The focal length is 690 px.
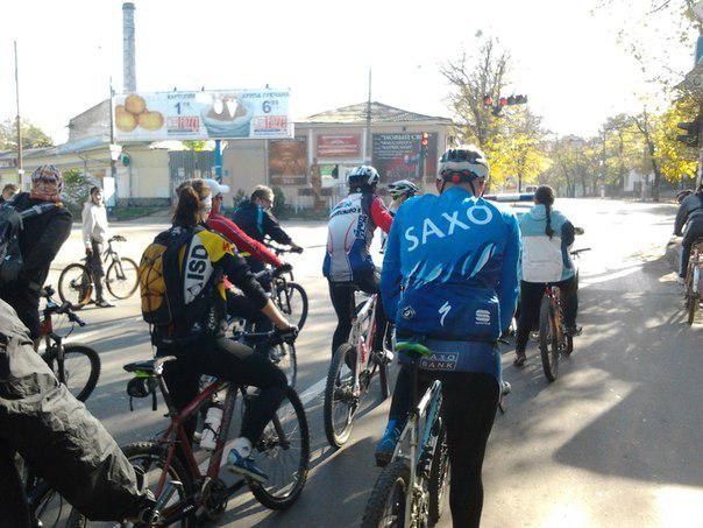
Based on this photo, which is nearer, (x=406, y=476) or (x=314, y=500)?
(x=406, y=476)

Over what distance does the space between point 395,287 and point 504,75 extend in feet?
135

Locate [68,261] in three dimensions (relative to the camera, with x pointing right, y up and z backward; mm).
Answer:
(-6969, 57, -16859)

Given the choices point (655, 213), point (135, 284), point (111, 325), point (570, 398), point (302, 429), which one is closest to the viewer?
point (302, 429)

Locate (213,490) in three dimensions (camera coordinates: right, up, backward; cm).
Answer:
(-67, -110, -333)

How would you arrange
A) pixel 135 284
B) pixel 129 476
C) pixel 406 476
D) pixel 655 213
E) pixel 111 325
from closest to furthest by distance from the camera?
pixel 129 476, pixel 406 476, pixel 111 325, pixel 135 284, pixel 655 213

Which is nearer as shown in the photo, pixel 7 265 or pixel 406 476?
pixel 406 476

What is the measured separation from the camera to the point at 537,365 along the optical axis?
7.01m

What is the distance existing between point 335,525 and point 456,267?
1.69 m

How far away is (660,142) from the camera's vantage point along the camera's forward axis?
2227 centimetres

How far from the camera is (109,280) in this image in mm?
11516

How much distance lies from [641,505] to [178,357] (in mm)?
2676

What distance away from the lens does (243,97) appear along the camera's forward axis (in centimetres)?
3969

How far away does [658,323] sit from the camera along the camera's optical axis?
9.33 meters

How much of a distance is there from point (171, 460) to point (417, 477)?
3.43ft

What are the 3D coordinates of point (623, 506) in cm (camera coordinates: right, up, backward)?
(152, -135, -383)

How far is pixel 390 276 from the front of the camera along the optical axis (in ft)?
10.4

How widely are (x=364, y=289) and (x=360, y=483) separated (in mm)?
1666

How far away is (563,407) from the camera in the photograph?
5.61 m

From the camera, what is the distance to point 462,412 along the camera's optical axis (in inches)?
109

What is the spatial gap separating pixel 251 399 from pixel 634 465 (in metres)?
2.58

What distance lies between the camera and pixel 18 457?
11.9 feet

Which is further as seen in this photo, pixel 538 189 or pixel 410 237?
pixel 538 189
